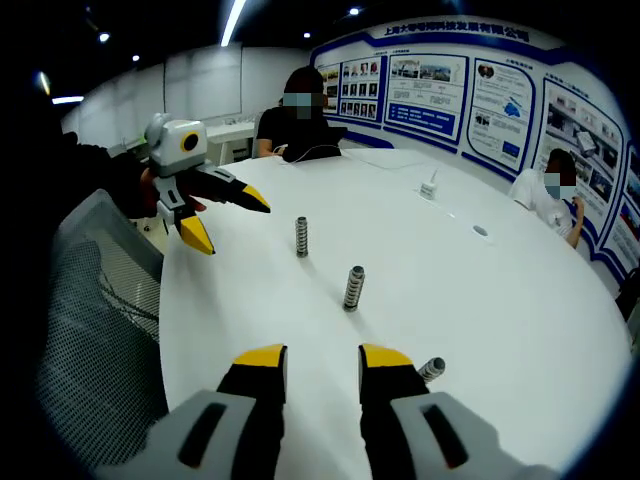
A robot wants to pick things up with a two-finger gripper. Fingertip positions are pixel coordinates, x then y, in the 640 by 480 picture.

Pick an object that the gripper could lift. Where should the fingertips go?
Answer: [[338, 291], [369, 290]]

